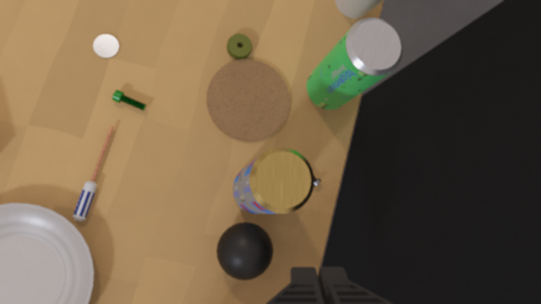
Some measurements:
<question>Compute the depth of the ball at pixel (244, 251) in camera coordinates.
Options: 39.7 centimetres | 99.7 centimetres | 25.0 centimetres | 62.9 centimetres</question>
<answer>39.7 centimetres</answer>
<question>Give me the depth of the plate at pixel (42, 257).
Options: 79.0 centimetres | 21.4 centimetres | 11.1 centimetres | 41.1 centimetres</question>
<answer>41.1 centimetres</answer>
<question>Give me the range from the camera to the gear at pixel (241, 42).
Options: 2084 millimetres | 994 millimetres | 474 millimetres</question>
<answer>474 millimetres</answer>
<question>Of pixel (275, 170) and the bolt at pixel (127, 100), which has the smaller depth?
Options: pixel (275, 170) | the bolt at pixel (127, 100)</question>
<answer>pixel (275, 170)</answer>
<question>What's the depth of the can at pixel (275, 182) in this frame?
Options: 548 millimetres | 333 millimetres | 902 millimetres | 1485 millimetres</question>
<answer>333 millimetres</answer>
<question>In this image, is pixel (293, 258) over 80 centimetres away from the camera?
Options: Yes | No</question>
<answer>No</answer>
